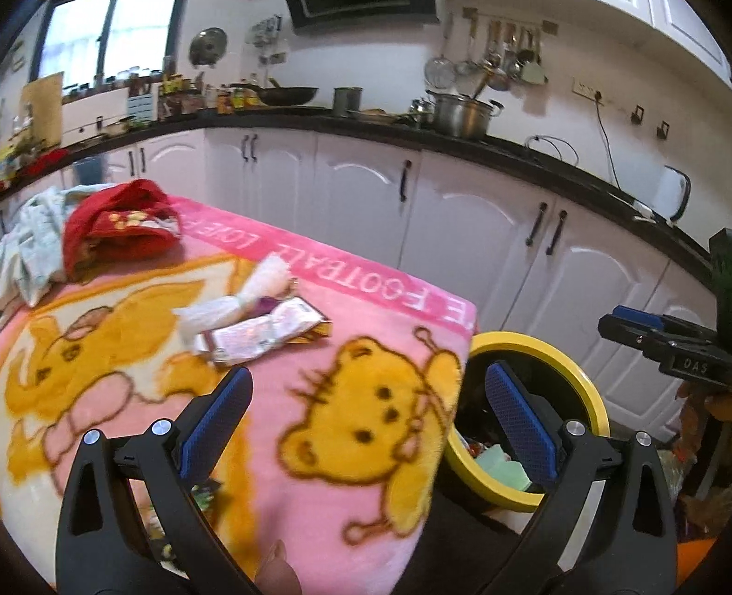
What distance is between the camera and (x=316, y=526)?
141 mm

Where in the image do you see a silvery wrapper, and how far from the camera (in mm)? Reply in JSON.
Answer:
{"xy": [268, 331], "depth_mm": 255}

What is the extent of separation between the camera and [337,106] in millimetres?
1078

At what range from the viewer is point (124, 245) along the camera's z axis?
32.1 cm

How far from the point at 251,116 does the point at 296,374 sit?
3.927ft

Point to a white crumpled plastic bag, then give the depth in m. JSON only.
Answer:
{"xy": [268, 277], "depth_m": 0.290}

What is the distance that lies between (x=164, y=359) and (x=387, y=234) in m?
0.781

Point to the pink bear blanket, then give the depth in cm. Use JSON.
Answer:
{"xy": [366, 460], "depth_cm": 18.8}

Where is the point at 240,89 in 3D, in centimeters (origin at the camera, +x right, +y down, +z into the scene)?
(-81.8, -134.6, 136.8)

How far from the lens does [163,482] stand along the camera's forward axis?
0.143 feet

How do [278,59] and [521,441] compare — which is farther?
[278,59]

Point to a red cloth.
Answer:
(119, 222)

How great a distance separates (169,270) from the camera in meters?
0.337

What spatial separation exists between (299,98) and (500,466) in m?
1.535

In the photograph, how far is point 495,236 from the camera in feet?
2.350

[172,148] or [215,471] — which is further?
[172,148]

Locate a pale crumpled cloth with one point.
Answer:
(26, 245)

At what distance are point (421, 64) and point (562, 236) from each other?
103.0cm

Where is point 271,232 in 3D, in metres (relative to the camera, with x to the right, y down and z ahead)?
(-0.162, -0.111, 0.466)

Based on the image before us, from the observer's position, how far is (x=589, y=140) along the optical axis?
0.769 m

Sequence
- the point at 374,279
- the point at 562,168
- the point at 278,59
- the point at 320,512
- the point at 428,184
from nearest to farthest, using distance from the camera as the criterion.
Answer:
the point at 320,512 → the point at 374,279 → the point at 428,184 → the point at 562,168 → the point at 278,59

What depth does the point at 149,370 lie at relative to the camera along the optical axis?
21.0 centimetres
